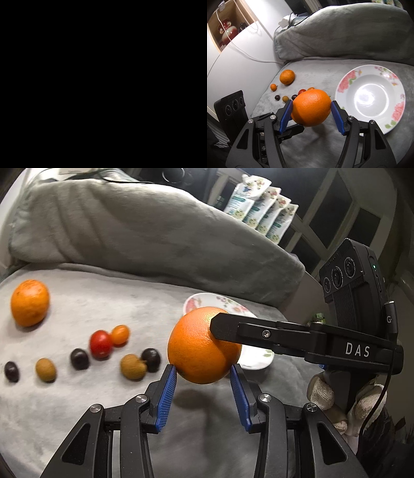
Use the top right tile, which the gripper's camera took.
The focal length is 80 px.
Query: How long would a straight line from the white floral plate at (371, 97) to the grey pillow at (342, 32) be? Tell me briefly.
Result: The distance is about 201 mm.
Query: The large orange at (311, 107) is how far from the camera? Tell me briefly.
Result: That's 109 mm.
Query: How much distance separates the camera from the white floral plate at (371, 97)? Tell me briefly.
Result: Roughly 149 mm from the viewpoint.
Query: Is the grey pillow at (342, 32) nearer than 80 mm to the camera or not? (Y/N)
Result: N.
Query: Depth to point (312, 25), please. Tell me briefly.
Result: Somewhere near 226 mm.
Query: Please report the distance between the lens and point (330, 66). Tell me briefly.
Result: About 297 mm.
